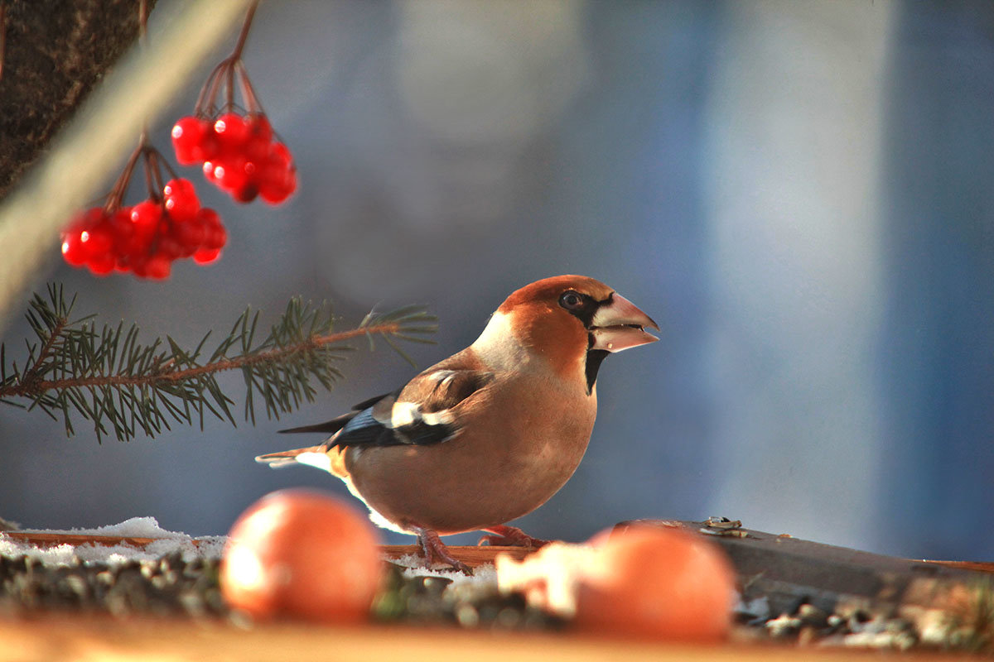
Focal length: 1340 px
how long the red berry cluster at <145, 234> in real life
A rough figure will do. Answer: 0.05 m
